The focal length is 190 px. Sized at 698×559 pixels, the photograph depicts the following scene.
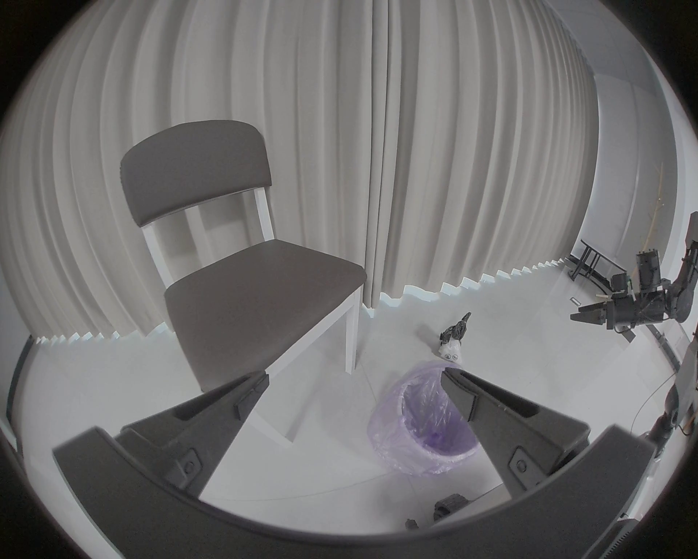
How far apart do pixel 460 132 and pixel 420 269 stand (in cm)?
70.2

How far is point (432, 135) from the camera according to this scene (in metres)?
0.59

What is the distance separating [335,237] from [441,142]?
0.61m

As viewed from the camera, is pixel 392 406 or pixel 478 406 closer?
pixel 478 406

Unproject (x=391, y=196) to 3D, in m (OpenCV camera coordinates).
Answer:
(0.161, -0.318, 0.668)

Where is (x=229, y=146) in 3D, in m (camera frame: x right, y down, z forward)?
(-0.316, -0.355, 0.380)

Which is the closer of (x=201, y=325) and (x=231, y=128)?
(x=201, y=325)

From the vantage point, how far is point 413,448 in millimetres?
285

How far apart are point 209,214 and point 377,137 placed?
2.047 ft

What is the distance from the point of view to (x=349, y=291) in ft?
1.24

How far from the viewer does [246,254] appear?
478 millimetres

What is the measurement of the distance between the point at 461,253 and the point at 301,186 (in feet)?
2.92

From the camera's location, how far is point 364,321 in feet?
2.94

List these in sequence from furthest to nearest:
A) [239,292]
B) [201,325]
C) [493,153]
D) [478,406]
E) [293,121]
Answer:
[493,153], [293,121], [239,292], [201,325], [478,406]

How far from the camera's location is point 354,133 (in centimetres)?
52.3

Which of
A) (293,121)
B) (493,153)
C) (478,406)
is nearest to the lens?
(478,406)

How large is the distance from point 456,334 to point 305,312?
63.0 cm

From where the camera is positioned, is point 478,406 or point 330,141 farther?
point 330,141

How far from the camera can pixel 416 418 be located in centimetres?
38.8

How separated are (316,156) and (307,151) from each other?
55 mm

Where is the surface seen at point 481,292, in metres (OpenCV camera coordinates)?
(0.883, 0.077, 1.091)

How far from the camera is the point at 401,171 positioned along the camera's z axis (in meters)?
0.68

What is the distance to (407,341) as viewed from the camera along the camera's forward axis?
787mm
